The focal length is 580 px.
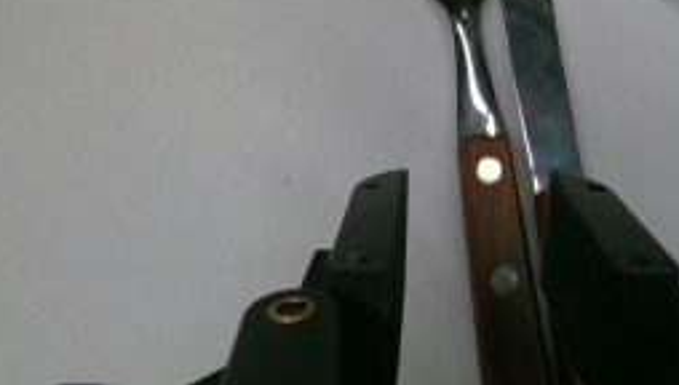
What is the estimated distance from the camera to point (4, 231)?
0.160m

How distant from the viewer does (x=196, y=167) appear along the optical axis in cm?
15.7

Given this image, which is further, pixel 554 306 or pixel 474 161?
pixel 474 161

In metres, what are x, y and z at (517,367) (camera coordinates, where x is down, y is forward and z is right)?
(0.033, 0.107, 0.033)

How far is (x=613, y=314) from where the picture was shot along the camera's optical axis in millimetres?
68

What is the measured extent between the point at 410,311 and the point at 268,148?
0.056 metres

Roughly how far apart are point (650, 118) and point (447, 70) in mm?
56

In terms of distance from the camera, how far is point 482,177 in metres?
0.132

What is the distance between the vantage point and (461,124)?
0.149 metres

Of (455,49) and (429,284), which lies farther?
(455,49)

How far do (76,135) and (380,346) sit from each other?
0.411 ft

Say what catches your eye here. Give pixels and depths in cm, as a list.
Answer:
- fork (471, 54): 15.5 cm
- knife (533, 41): 15.5 cm

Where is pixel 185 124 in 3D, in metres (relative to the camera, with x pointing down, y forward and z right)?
(-0.018, 0.162, -0.040)

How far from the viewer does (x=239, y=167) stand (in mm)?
155

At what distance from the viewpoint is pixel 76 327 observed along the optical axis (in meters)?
0.148

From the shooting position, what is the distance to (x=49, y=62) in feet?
0.577

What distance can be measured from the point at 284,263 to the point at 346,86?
5.0 cm

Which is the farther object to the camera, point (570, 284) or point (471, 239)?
point (471, 239)
